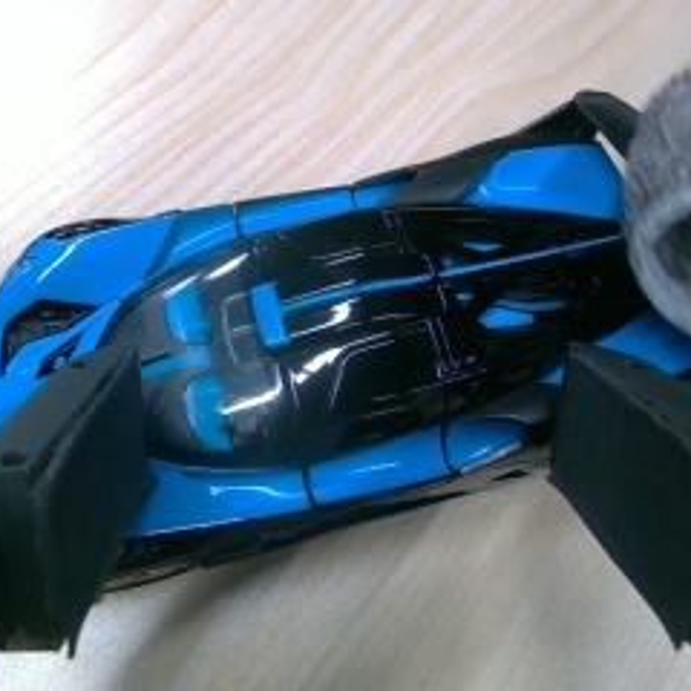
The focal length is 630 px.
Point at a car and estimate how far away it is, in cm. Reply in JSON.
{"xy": [352, 318], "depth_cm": 10.9}
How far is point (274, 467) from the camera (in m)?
0.105
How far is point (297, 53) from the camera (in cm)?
18.0
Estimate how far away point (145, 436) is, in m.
0.095
